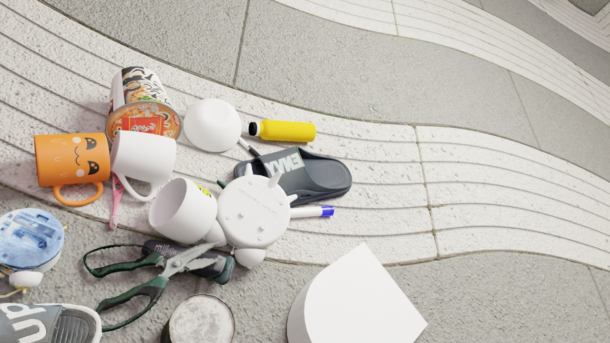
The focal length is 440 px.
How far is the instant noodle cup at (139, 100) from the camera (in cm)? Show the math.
Edges: (117, 72), (177, 139)
Actual span parallel to the image plane: about 15.8 cm
Span in the image = sqrt((177 - 117)^2 + (139 - 72)^2) = 90 px
Depth = focal length * actual span / span in the image = 440 * 15.8 / 90 = 77.2 cm
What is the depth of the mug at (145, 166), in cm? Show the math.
Edges: (143, 132), (143, 201)
Actual span parallel to the image plane: about 11.4 cm
Span in the image = 201 - 132 = 69 px
Depth = focal length * actual span / span in the image = 440 * 11.4 / 69 = 72.7 cm
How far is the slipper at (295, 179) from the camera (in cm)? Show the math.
Edges: (233, 169), (351, 184)
Actual span parallel to the image plane: about 23.3 cm
Span in the image = sqrt((351 - 233)^2 + (184 - 169)^2) = 119 px
Depth = focal length * actual span / span in the image = 440 * 23.3 / 119 = 86.2 cm
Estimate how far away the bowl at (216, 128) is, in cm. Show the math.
Edges: (183, 125), (241, 125)
Actual span parallel to the image plane: about 11.4 cm
Span in the image = 241 - 183 = 58 px
Depth = focal length * actual span / span in the image = 440 * 11.4 / 58 = 86.5 cm
